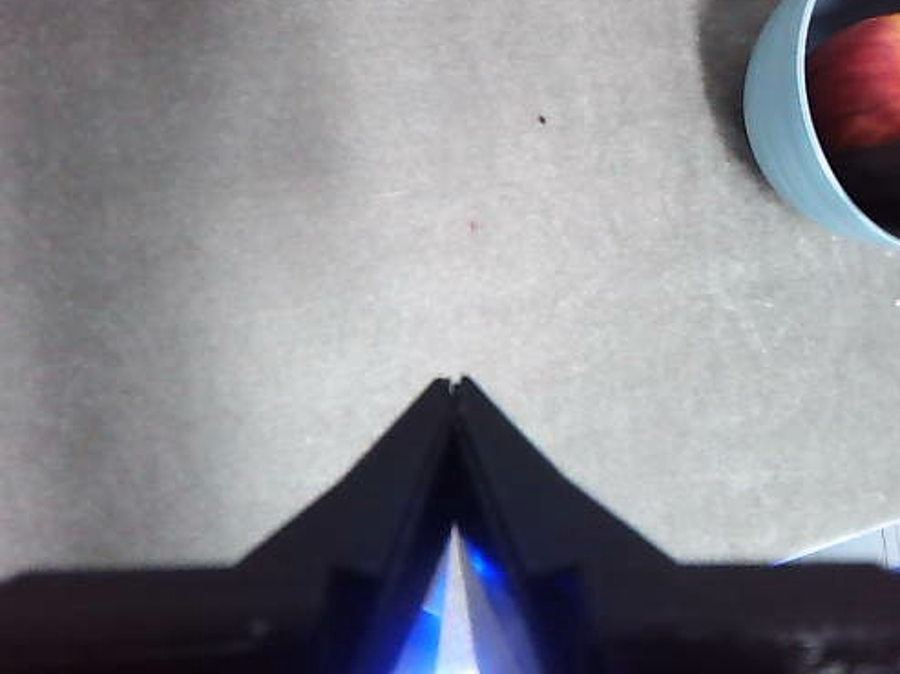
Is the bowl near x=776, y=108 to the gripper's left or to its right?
right
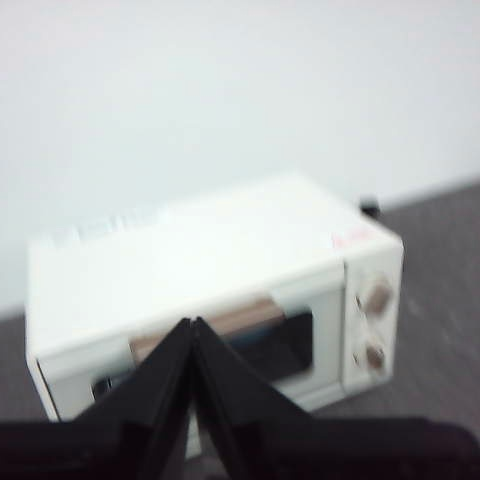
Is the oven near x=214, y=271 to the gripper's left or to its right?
right
